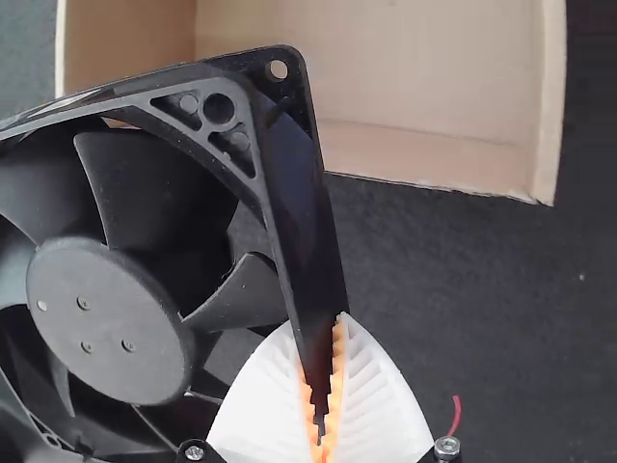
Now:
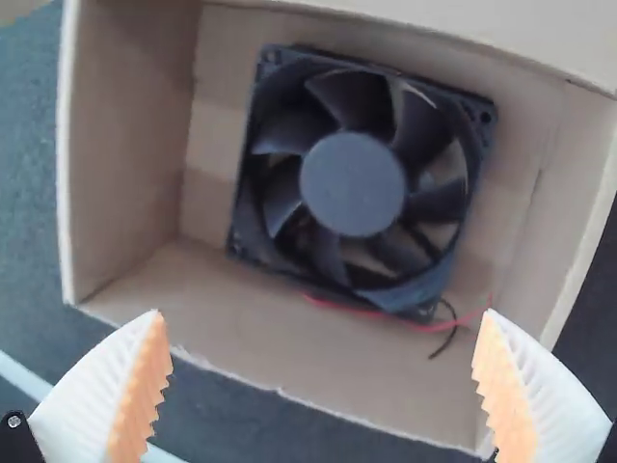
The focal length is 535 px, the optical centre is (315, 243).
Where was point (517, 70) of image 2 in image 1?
out of view
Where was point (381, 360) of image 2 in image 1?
[411, 153]
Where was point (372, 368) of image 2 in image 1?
[400, 155]
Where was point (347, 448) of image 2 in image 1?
[406, 339]
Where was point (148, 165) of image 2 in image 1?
[155, 17]
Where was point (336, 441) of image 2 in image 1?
[393, 331]
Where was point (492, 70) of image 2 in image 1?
out of view
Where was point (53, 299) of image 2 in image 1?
hidden
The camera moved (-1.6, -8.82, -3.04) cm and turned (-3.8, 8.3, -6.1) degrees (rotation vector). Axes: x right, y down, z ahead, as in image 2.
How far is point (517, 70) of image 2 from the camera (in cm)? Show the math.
Match in image 1: out of view, so can't triangulate
Depth by eye ≈ 19.5 cm
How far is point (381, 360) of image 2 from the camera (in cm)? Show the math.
Match in image 1: (411, 153)
Lens distortion: small
With the camera's turn undone = (411, 153) rotated by (3.8, -8.3, 6.1) degrees = (344, 125)
Disparity in y = 125 - 360 = -235 px
Pixels from centre = 125 - 243 = -118 px
Depth = (focal length · move down - pixels from centre · move ahead) / disparity = (535 · (-8.82) - (-118) · (-3.04)) / (-235) = (-4718.7 - 358.72) / (-235) = -5077.42 / (-235) = 21.6 cm
